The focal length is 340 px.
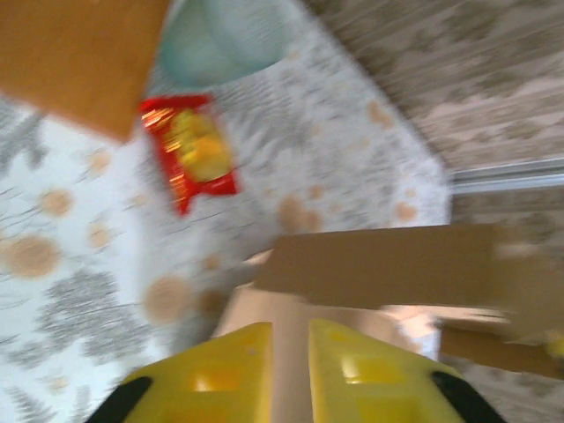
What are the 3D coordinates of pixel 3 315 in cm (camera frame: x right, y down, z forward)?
(-18.0, 6.6, 21.8)

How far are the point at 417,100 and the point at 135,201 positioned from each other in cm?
51.8

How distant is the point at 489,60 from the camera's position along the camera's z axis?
49.0cm

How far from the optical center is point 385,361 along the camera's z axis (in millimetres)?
70

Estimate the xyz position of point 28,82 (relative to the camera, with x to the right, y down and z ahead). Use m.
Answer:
(-0.165, -0.084, 0.219)

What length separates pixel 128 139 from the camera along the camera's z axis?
0.265 m

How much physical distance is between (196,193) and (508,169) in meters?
0.718

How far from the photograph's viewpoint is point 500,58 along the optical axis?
0.484 meters

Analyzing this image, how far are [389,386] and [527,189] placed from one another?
2.752 feet

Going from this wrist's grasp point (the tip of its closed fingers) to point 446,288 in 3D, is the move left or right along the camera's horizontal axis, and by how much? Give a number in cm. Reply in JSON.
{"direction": "right", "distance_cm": 8.0}

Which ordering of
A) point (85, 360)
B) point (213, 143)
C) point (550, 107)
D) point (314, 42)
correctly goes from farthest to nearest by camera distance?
point (550, 107)
point (314, 42)
point (213, 143)
point (85, 360)

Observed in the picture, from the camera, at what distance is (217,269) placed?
1.095ft

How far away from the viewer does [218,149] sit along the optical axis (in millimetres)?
308

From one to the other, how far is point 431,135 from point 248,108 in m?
0.467

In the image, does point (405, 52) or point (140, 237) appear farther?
point (405, 52)

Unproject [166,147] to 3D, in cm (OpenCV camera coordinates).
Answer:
(-9.6, -5.3, 28.0)

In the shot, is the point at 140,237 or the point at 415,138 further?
the point at 415,138

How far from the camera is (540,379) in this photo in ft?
1.983

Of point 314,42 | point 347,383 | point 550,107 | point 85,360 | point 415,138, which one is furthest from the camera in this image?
point 415,138

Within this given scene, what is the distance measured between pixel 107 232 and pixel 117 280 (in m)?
0.039

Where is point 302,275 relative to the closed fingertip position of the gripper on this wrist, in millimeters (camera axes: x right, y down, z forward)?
(10, 8, 137)

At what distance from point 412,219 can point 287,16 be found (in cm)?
41.2

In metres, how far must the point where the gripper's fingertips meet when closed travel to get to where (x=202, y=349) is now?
0.028

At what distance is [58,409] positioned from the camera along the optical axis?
0.774 ft

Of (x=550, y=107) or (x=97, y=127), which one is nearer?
(x=97, y=127)

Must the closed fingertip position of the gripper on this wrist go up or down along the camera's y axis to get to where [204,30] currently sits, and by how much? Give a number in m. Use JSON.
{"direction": "up", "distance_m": 0.160}

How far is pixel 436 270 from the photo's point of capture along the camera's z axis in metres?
0.183
